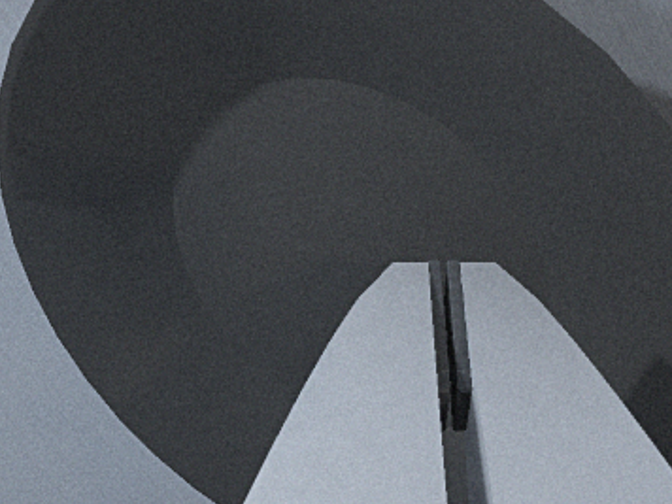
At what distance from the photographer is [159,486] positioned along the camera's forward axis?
0.291 m

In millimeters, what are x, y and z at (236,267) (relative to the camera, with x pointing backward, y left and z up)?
(-198, 27, -4)

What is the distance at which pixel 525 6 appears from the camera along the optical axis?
10.6 centimetres

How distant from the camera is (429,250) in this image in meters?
0.165

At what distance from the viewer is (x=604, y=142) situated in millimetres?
117

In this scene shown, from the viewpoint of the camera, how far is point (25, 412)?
309 mm

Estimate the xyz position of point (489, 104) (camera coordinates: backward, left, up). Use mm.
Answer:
(-133, -30, 28)

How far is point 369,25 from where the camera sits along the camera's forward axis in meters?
0.133

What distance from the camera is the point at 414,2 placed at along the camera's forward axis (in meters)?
0.120

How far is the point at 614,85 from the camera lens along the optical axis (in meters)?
0.106
